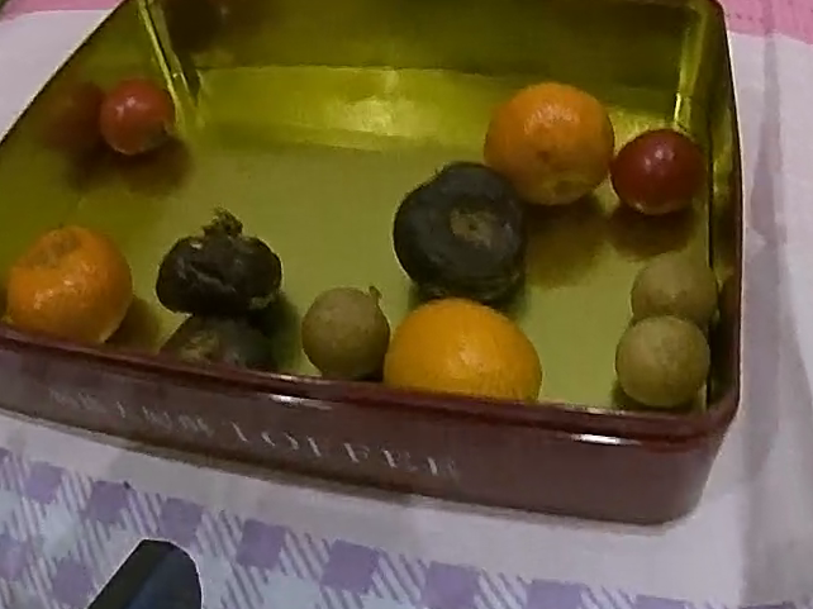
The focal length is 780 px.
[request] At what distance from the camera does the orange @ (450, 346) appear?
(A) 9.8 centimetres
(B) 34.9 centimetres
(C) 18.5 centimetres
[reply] C
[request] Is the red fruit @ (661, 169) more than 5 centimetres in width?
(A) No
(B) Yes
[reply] A
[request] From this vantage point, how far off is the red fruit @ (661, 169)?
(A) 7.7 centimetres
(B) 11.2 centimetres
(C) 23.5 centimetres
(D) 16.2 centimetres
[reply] C
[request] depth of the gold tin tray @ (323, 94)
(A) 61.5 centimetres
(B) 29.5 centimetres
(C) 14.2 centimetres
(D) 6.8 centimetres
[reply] B
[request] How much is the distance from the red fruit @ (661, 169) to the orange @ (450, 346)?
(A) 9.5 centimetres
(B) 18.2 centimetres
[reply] A
